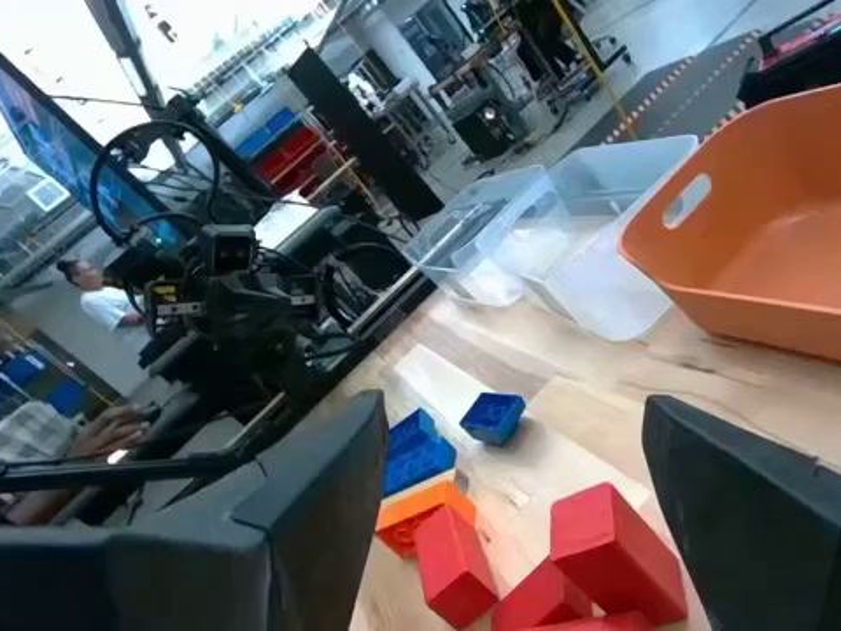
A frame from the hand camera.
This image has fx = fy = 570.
Operator question: is the small red block at 547,602 to the gripper's left in this view? Write 1 for yes and 0 for no.

0

gripper cam: up or down to line up with the blue block at 491,419? Reply in plain English.

Down, in the camera frame.

In 3D, how far are the fingertips from the orange studded block at 402,514, in m? Reply in plain English.

0.293 m in a straight line.

how far up or down should you move the gripper, in its own frame, to line up on the small red block at 547,602, in m? Reply in plain English.

Looks like 0.163 m down.

From the tips of the fingers, how far forward along the approach axis is the small red block at 547,602, in m? Reply in plain English.

0.108 m in the pointing direction.

How much more must the gripper move forward for its fingers to be level with the blue block at 491,419, in m? Reply in plain English.

Approximately 0.262 m.

